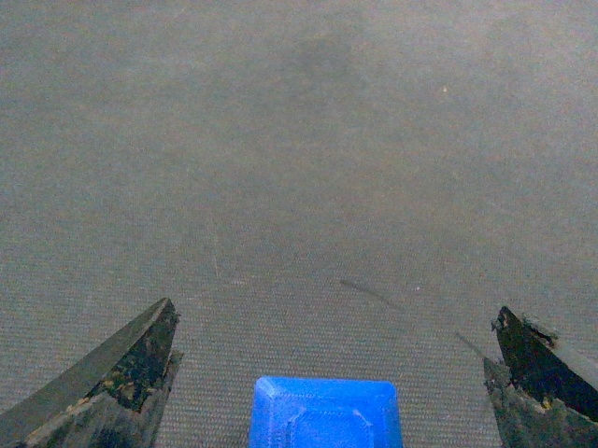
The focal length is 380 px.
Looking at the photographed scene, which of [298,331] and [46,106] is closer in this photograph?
[298,331]

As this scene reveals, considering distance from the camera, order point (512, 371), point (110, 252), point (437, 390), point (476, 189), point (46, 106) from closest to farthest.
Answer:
point (512, 371), point (437, 390), point (110, 252), point (476, 189), point (46, 106)

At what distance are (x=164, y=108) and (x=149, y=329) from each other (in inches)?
11.56

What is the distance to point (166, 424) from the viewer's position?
0.169 metres

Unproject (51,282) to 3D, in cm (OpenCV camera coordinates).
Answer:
(-14.6, 2.8, 21.4)

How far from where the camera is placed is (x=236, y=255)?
0.755ft

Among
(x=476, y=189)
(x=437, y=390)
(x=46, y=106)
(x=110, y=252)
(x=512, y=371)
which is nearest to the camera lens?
(x=512, y=371)

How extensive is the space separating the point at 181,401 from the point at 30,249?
5.48 inches

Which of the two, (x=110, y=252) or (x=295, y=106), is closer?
(x=110, y=252)

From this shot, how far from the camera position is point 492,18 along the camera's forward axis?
50.7cm

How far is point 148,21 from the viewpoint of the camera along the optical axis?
448 mm

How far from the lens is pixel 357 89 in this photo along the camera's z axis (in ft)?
1.201

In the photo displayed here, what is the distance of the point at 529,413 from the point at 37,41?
1.739 ft

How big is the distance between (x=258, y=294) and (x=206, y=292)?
29 millimetres

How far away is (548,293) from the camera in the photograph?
222 mm

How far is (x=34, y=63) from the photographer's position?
0.374 m

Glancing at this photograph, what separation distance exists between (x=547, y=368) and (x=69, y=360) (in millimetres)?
203

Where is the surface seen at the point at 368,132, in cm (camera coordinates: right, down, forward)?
(5.0, -8.6, 32.0)

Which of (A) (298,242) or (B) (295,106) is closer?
(A) (298,242)

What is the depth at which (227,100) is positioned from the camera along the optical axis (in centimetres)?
34.4

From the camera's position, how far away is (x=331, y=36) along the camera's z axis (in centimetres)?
44.3

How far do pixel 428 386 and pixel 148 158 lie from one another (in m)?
0.246

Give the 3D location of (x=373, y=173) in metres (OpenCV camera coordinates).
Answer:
(0.048, -0.045, 0.284)
